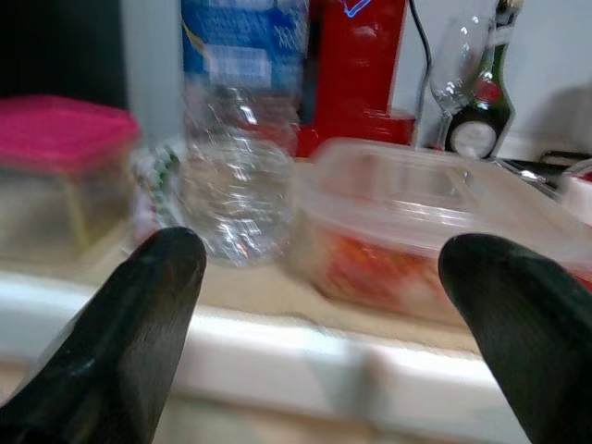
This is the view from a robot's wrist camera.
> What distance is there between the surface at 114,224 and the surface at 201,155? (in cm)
About 7.6 cm apart.
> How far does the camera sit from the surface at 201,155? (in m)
That's 0.181 m.
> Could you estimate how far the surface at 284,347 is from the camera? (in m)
Roughly 0.153 m.
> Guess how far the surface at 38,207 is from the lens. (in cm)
Approximately 17.9 cm.
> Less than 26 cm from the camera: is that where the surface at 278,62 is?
Yes.
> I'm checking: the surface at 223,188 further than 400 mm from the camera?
No.
